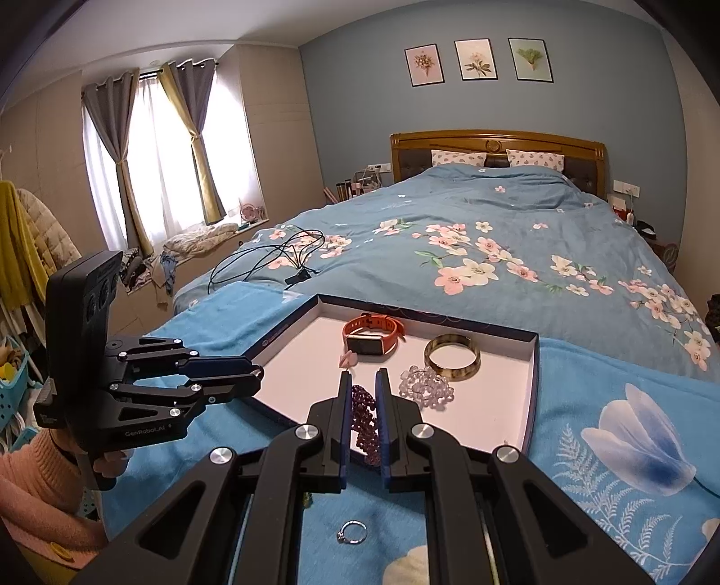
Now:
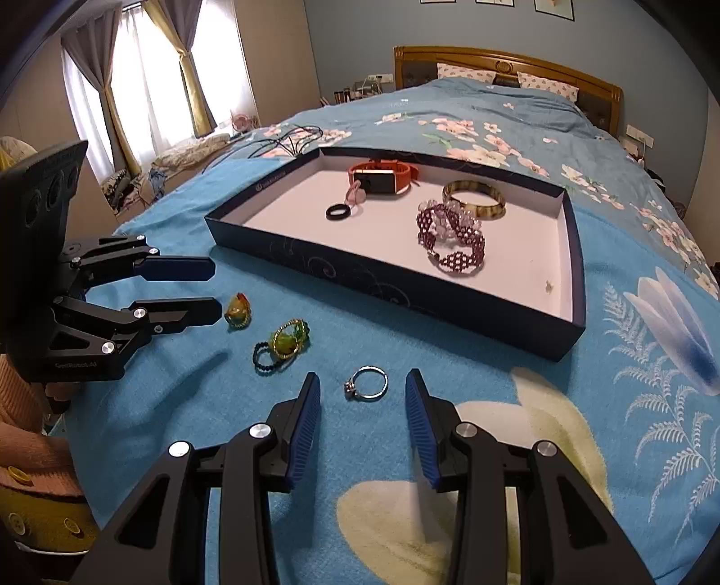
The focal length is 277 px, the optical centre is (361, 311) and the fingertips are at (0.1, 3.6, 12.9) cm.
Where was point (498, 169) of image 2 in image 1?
[475, 321]
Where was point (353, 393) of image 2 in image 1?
[342, 539]
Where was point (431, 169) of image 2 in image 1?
[416, 323]
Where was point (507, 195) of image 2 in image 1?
[483, 345]
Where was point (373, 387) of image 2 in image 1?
[356, 535]
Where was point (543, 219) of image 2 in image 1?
[515, 364]
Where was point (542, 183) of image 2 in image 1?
[515, 331]
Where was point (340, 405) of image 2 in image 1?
[334, 545]
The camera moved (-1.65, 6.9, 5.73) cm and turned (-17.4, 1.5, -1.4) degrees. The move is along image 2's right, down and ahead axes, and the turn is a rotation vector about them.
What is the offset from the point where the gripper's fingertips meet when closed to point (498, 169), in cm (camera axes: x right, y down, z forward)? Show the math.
Match in image 1: (475, 321)
Lens distortion: too large to triangulate
Estimated depth: about 22.6 cm
Right of the camera: about 13.7 cm
Down from the camera: about -14.3 cm
Offset = (right, down, depth) - fingertips = (13.7, -14.3, 22.6) - (0.1, 3.6, 12.9) = (13.6, -17.9, 9.7) cm
If I closed now, would that point be between the fingertips? no
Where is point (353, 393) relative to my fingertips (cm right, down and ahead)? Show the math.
Match in image 1: (342, 539)
Lens distortion: too large to triangulate
Estimated depth: about 13.1 cm
Right of the camera = (x - centre x) * depth / focal length = (353 - 361) * 13.1 / 277 = -0.4 cm
Down from the camera = (y - centre y) * depth / focal length = (393 - 311) * 13.1 / 277 = 3.9 cm
Offset = (right, down, depth) - fingertips = (-0.4, 3.9, 13.1) - (0.1, 3.6, 12.9) = (-0.5, 0.3, 0.2) cm
If I closed now, would that point be between the fingertips? yes
